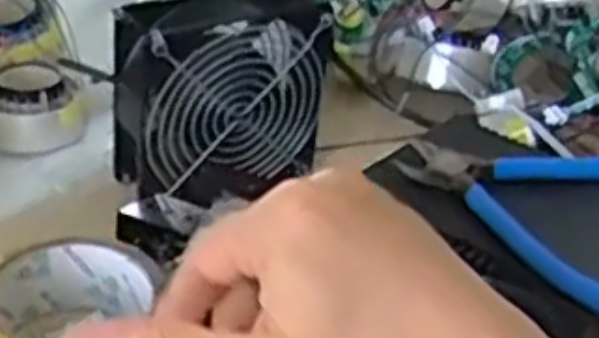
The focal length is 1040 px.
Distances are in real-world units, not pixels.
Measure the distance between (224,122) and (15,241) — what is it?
135mm

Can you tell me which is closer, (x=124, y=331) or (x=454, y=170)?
(x=124, y=331)

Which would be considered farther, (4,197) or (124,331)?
(4,197)

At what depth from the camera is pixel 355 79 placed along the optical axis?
70.6cm

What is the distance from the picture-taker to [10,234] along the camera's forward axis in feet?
1.899

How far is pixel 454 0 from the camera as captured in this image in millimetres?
700

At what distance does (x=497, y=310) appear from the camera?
34.2 centimetres

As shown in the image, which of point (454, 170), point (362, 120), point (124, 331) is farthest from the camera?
point (362, 120)

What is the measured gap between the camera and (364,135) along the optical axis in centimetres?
70.3

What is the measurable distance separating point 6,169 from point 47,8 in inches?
5.54

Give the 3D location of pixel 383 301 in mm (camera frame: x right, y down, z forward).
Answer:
(26, 41, 317)

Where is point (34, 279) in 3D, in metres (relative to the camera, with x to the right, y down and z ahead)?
(-0.130, 0.054, 0.509)

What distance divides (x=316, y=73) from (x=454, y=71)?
13.7 cm

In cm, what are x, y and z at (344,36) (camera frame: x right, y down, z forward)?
(3.0, -8.9, 70.1)

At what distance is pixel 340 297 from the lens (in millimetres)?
316

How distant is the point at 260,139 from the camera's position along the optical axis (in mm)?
608

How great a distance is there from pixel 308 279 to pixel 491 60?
43.2cm

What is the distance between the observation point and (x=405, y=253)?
337 millimetres

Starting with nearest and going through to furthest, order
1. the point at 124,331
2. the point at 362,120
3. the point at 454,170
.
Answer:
the point at 124,331
the point at 454,170
the point at 362,120

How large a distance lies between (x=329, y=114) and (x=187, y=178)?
156 mm

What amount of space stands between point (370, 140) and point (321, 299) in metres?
0.388

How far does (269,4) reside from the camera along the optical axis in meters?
0.588

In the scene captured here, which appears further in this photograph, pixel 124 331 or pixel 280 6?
pixel 280 6
